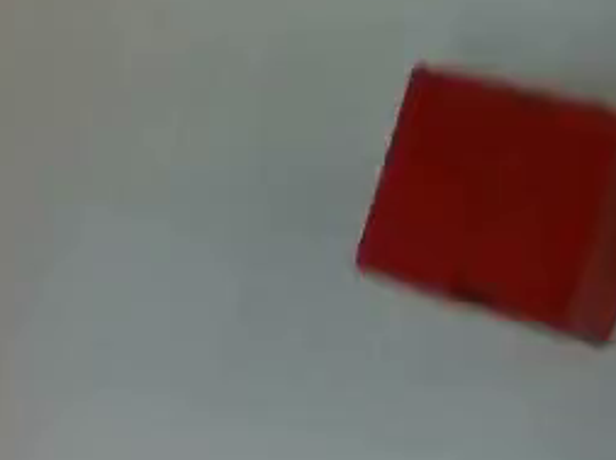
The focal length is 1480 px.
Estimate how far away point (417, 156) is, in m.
0.33
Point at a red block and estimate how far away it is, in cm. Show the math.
Position in the image: (510, 208)
Endpoints: (481, 306), (544, 96)
Size in pixels = sqrt((544 - 481)**2 + (306 - 96)**2) = 219 px
Physical size ~ 4.8 cm
Depth = focal length * physical size / size in pixels = 1480 * 4.8 / 219 = 32.4 cm
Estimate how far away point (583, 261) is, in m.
0.31
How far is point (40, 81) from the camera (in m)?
0.42
